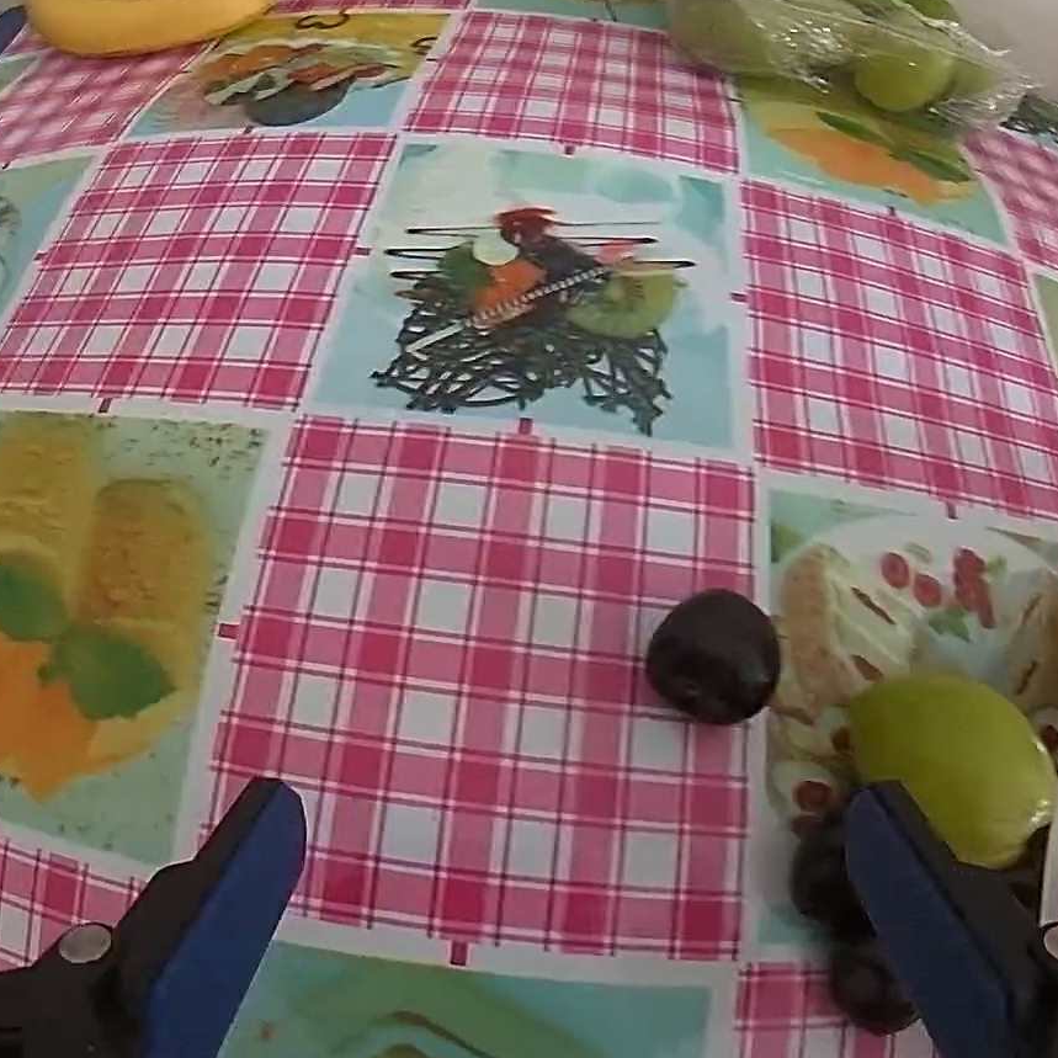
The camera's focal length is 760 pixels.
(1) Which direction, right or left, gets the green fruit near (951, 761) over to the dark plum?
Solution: left
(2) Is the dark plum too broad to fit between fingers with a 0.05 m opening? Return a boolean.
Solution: False
